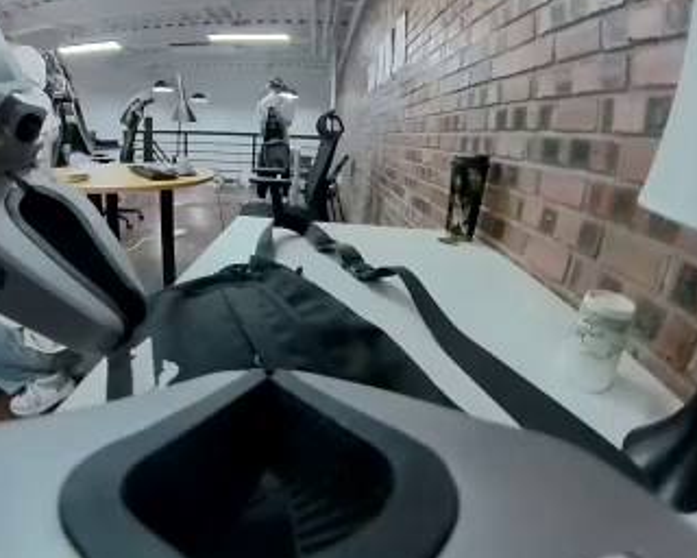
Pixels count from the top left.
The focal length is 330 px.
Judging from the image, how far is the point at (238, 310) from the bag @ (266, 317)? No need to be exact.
approx. 3 cm
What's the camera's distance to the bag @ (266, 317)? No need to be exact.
approx. 30 cm
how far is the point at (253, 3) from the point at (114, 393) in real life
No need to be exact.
approx. 472 cm
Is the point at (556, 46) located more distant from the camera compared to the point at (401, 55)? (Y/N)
N
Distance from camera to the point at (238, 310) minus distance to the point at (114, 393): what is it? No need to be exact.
approx. 9 cm
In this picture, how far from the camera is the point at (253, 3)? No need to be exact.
approx. 315 cm
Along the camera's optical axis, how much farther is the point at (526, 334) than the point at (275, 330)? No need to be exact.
approx. 14 cm
